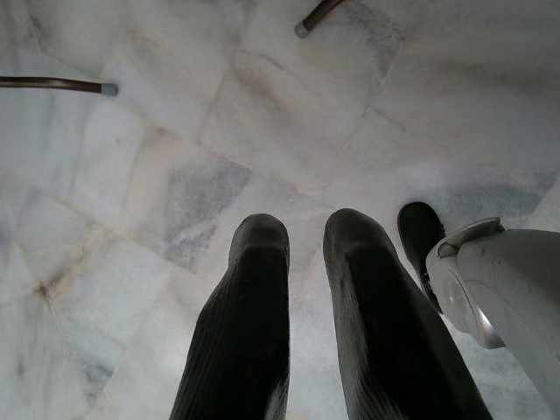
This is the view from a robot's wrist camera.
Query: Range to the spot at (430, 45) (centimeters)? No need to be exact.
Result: 62
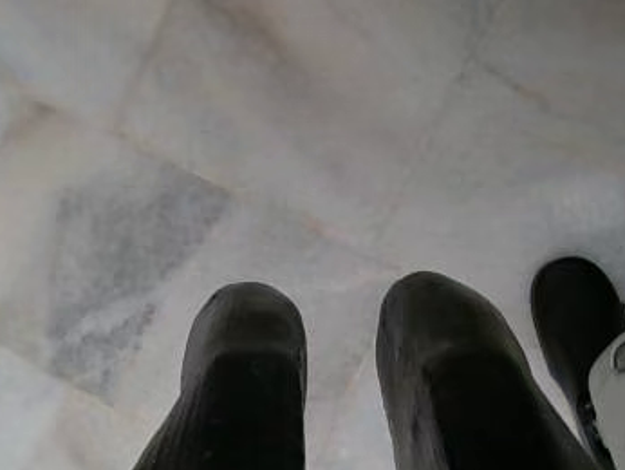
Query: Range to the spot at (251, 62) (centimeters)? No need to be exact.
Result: 70
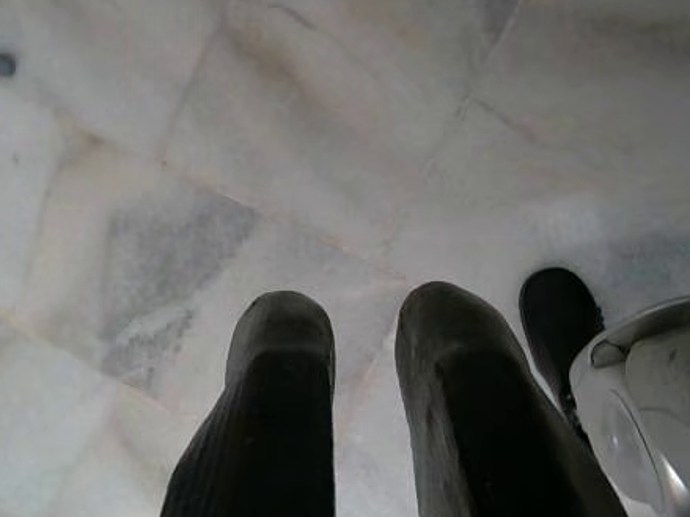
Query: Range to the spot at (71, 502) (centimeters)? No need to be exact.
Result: 77
